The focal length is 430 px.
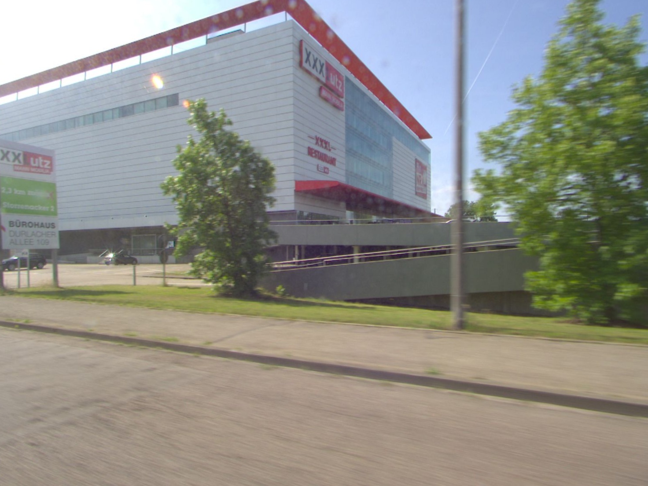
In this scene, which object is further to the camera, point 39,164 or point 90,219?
point 90,219

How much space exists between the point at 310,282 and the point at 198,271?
437 centimetres

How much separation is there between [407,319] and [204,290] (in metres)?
10.9

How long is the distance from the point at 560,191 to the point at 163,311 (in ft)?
33.7

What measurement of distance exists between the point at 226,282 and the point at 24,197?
956 centimetres

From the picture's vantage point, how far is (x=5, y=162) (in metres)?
16.9

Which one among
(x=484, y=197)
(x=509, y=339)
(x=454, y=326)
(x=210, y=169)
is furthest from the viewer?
(x=210, y=169)

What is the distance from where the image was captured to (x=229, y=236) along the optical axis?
1564 centimetres

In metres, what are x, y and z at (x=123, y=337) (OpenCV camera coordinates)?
(-3.61, 1.63, 7.57)

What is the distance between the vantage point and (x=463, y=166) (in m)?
7.60

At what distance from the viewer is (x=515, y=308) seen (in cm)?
1445

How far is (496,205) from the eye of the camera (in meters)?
11.7

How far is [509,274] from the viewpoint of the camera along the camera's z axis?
543 inches

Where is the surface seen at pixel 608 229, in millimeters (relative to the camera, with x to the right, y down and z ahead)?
(6610, -290, 10349)

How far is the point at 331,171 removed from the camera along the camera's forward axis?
2380 inches

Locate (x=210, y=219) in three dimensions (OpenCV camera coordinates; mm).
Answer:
(-4127, -820, 15527)

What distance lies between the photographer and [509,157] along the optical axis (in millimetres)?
11030

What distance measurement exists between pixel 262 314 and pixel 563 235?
7273 mm

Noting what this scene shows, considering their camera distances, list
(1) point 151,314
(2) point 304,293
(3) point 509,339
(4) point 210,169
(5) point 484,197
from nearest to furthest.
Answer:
(3) point 509,339 < (1) point 151,314 < (5) point 484,197 < (4) point 210,169 < (2) point 304,293

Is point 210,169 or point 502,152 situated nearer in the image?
point 502,152

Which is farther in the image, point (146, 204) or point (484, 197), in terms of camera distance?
point (146, 204)

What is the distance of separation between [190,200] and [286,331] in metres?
8.07

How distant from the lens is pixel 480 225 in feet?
80.6
